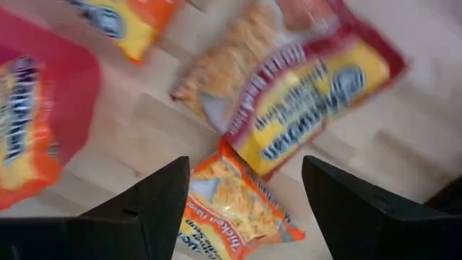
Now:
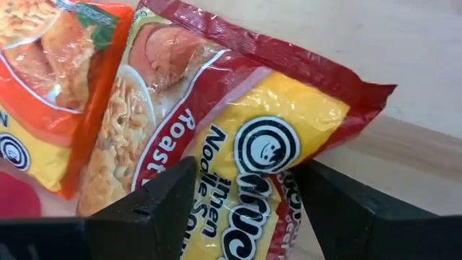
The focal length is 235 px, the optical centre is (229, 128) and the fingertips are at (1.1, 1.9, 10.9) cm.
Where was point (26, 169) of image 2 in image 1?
[118, 39]
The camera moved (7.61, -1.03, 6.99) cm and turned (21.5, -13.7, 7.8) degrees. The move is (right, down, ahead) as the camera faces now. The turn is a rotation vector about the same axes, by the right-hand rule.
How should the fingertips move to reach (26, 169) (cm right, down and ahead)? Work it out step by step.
In image 1: (118, 39)
Lens distortion: small
With the camera's turn undone = (118, 39) rotated by (-21.5, 13.7, -7.8) degrees = (181, 144)
Disparity in x = 181 - 26 = 155 px
Pixels from centre = 181 - 229 = -48 px
Depth = (focal length * move right - pixels from centre * move ahead) / disparity = (235 * 7.61 - (-48) * 6.99) / 155 = (1788.35 - (-335.52)) / 155 = 2123.87 / 155 = 13.7 cm
Right of the camera ≈ -12.0 cm
Down from the camera ≈ 2.4 cm
From the fingertips = (right, down, depth) - fingertips = (-12.0, 2.4, 13.7) - (1.1, 1.9, 10.9) = (-13.1, 0.5, 2.8) cm
Between the fingers? no
